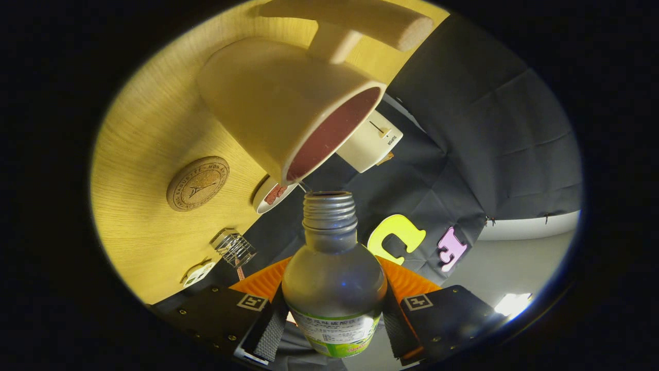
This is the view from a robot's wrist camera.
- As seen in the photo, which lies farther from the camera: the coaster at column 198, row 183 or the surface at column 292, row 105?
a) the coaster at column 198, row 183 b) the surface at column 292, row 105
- a)
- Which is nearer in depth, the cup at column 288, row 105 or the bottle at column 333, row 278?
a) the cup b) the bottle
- a)
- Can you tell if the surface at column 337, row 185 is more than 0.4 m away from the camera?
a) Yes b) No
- a)
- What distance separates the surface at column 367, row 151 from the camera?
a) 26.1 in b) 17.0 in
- b)
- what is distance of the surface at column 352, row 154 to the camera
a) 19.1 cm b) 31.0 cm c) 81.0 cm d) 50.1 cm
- d)
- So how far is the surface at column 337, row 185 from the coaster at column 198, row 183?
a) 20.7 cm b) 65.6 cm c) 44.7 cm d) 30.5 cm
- b)
